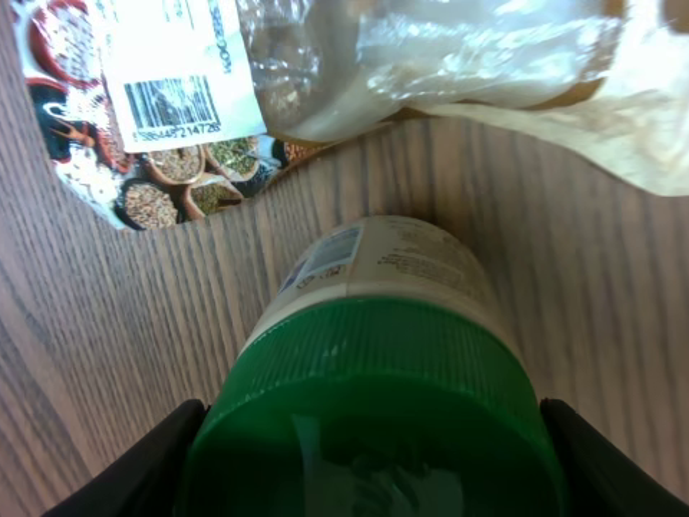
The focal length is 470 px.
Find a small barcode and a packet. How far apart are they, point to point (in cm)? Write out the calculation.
Small barcode: at (170, 101), depth ≈ 11.8 cm
Packet: at (661, 85), depth ≈ 11.6 cm
Difference across the image ≈ 12.4 cm
Depth difference = 11.8 - 11.6 = 0.2 cm
Total distance = √(difference across the image² + depth difference²) = √(12.4² + 0.2²) = 12.4 cm
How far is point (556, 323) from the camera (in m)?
0.17
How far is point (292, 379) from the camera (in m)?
0.07
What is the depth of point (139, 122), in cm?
12.1
